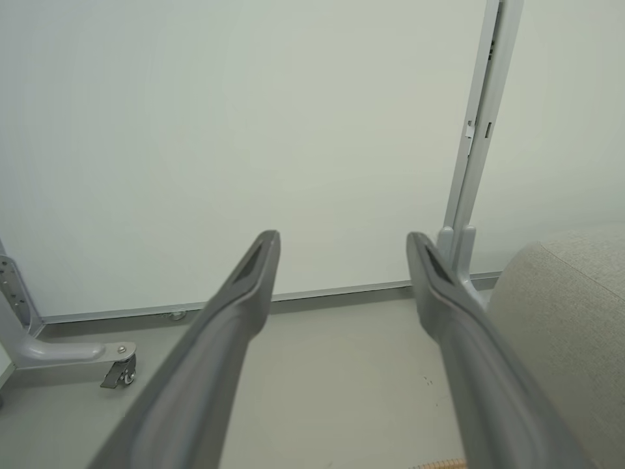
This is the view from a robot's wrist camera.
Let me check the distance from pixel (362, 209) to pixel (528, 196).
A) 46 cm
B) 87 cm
A)
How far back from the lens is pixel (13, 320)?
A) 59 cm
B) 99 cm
A)
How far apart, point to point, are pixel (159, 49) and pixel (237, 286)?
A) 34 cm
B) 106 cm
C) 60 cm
C)
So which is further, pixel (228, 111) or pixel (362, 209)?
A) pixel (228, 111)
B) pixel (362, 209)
B)
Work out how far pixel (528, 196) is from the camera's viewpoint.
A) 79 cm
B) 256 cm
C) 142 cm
A)
